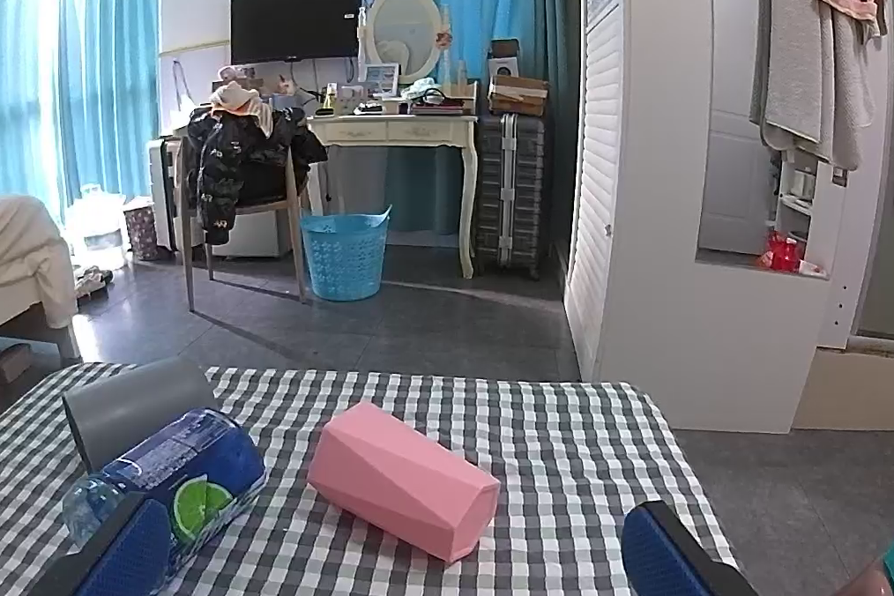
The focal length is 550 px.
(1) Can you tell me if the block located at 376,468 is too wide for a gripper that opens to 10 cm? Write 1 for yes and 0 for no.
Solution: 0
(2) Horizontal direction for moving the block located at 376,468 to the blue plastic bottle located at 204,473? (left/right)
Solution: left
